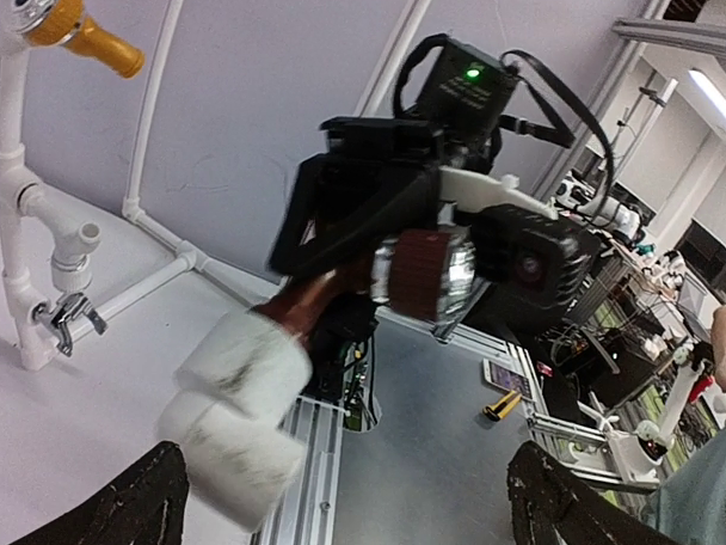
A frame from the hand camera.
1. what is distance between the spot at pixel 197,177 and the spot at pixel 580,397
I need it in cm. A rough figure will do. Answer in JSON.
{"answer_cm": 263}
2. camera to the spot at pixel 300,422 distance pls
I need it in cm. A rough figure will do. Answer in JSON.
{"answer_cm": 56}
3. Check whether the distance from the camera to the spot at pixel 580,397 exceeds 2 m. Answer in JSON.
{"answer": true}
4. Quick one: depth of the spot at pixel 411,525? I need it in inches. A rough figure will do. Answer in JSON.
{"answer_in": 20}
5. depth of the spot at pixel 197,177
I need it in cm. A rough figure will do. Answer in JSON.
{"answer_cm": 70}
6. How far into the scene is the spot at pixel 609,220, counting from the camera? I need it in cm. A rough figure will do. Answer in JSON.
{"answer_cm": 172}
